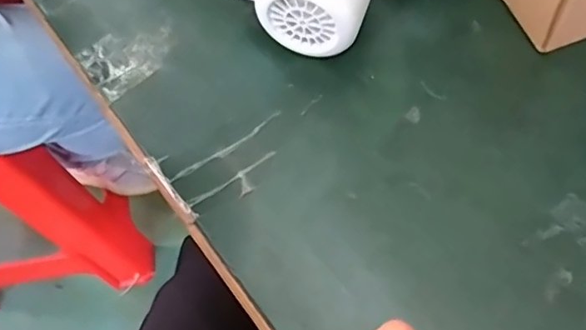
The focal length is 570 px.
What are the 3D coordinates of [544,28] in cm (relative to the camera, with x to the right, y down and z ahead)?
(13.8, -7.4, 30.5)

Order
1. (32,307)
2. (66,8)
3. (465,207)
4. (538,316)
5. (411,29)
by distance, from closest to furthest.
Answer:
(538,316)
(465,207)
(411,29)
(66,8)
(32,307)

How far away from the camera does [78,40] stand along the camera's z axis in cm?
36.0

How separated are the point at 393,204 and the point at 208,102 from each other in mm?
121

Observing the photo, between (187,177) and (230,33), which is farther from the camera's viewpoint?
(230,33)

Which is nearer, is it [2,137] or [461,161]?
[461,161]

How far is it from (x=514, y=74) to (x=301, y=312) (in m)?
0.178

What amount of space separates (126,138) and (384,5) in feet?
0.559

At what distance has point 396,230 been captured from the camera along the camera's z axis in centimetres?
27.7

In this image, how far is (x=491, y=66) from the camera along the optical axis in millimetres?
321

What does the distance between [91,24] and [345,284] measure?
22.7 centimetres

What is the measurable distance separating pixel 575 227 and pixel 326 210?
0.403 feet

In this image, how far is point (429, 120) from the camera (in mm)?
309

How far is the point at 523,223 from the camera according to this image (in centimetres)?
27.3

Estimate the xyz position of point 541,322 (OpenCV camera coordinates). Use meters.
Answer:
(0.115, 0.072, 0.253)

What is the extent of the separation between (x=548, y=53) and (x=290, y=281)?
0.639 feet

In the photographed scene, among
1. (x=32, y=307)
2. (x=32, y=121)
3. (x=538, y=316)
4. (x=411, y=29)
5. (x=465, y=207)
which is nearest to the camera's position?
(x=538, y=316)

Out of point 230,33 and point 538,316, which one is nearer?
point 538,316

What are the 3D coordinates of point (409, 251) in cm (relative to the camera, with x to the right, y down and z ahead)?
(5.7, 4.2, 27.1)

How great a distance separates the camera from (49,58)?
1.917ft

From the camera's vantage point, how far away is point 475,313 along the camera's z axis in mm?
258

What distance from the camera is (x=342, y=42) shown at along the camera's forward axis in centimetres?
31.8

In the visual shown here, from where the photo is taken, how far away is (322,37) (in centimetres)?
32.0
